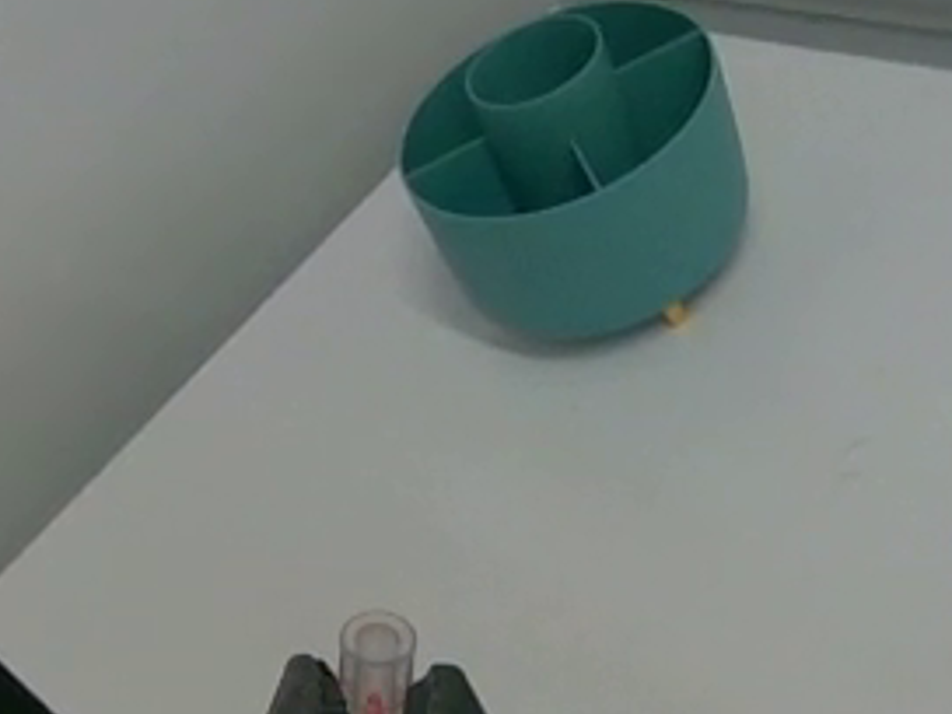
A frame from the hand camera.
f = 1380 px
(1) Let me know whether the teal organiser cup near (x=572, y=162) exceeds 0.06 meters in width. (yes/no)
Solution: Yes.
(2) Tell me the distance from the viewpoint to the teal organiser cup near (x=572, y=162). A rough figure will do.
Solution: I'd say 0.59 meters.
